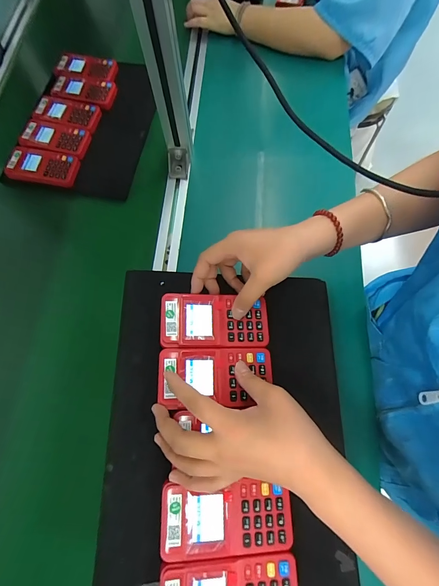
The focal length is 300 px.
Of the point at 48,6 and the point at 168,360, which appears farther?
the point at 48,6

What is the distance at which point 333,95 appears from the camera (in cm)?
74.2

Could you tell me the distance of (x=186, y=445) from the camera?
256mm

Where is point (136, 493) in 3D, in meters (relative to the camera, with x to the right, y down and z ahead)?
(-0.082, 0.198, 0.293)

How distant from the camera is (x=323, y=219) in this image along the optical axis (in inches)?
12.27

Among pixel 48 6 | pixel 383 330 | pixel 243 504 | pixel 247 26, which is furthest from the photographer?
pixel 48 6

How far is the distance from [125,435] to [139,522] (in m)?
0.082

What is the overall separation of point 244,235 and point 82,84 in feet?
1.838

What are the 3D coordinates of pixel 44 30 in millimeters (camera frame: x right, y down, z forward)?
(-491, -736, 830)

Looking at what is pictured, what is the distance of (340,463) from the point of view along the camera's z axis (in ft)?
0.757

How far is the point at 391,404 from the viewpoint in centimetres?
35.0

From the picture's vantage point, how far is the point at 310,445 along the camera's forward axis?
0.769 feet

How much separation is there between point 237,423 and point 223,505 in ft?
0.329

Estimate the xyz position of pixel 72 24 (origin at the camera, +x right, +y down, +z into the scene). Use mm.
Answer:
(-430, -786, 868)

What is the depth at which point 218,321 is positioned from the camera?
33.4 cm

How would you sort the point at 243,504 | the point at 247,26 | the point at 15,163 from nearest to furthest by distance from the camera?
the point at 243,504 < the point at 15,163 < the point at 247,26

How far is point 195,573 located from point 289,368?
0.700 ft

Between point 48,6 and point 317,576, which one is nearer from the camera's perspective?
point 317,576

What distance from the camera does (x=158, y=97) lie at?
0.455m

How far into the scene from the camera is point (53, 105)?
1.911ft

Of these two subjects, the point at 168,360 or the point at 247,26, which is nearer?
the point at 168,360

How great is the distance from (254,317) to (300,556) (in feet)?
0.786

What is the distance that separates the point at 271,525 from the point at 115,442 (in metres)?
0.169
